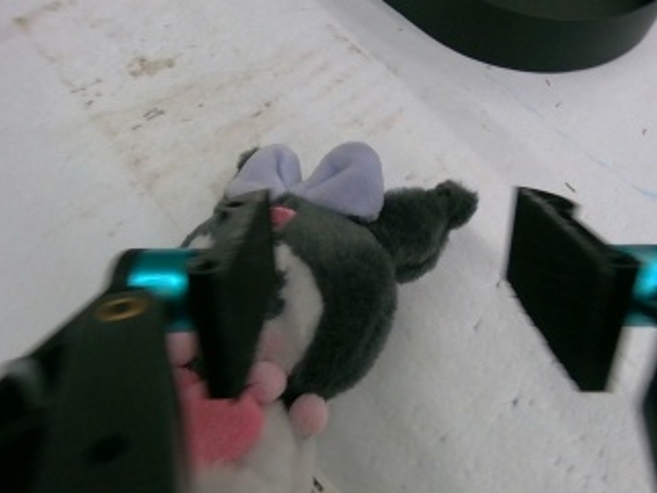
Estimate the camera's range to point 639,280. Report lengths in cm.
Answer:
7.8 cm
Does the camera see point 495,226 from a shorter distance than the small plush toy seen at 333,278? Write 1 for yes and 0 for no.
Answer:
0
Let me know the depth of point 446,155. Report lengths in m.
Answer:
0.190 m
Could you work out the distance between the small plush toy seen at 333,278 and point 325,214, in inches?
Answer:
1.1 in
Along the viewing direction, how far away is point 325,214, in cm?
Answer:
13.5 cm
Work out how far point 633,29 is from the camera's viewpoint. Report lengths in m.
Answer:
0.199 m
